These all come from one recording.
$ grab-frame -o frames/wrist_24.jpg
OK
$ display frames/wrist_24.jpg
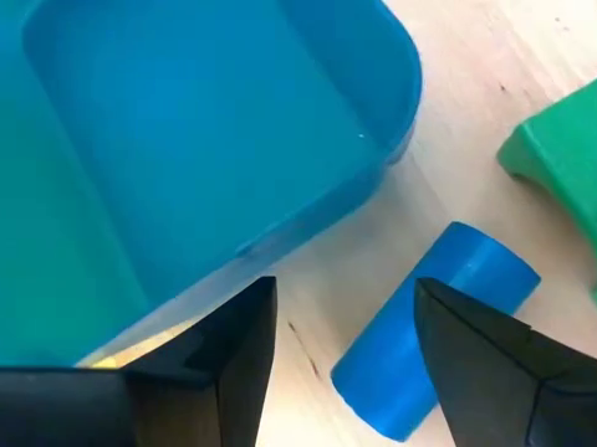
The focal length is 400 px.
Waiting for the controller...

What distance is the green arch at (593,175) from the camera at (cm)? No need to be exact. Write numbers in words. Ten centimetres
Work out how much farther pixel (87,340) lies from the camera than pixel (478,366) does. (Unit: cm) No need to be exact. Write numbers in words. Five centimetres
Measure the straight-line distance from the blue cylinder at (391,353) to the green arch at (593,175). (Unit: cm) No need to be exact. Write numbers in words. Seven centimetres
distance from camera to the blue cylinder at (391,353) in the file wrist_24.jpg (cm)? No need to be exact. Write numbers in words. Eleven centimetres
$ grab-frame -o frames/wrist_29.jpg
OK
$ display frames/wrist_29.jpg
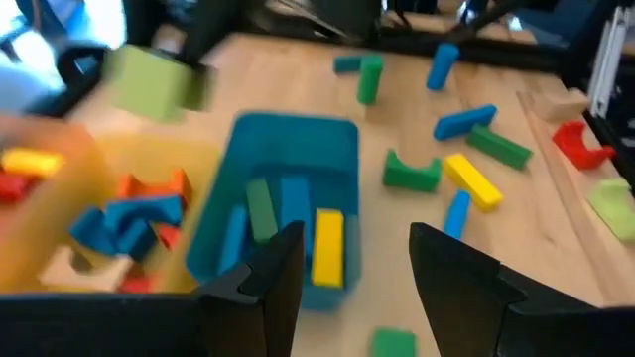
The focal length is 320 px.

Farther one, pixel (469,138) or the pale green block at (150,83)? Pixel (469,138)
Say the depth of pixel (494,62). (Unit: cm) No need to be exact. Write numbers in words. Fifty-five centimetres
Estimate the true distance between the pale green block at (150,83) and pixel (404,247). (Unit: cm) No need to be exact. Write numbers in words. Twenty-six centimetres
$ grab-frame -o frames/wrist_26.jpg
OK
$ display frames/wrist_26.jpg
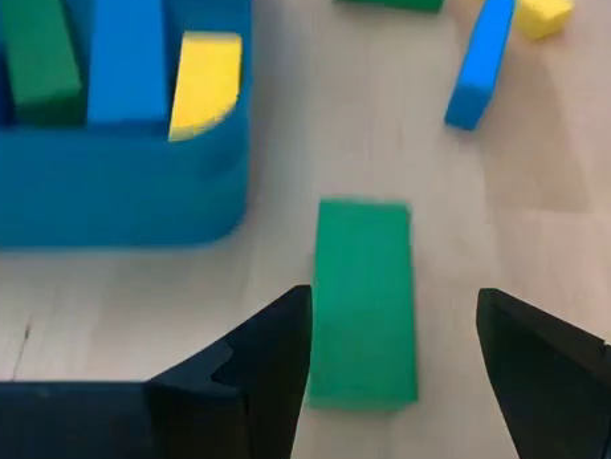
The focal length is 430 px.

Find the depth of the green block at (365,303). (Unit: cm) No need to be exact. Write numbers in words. Twelve centimetres
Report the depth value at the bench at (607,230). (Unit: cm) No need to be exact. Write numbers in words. Seventeen centimetres
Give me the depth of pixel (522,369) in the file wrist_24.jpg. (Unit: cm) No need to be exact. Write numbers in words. Six centimetres
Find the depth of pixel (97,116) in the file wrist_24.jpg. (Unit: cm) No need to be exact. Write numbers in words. Seventeen centimetres
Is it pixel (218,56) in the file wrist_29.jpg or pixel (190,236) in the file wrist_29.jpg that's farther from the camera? Pixel (218,56) in the file wrist_29.jpg
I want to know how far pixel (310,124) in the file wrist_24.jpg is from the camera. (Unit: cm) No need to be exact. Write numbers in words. Fourteen centimetres
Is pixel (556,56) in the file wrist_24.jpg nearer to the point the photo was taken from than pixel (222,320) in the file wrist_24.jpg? No
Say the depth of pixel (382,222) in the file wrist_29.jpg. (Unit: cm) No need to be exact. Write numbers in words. Thirty-three centimetres
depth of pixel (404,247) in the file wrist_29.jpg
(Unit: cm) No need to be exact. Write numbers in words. Thirty-two centimetres
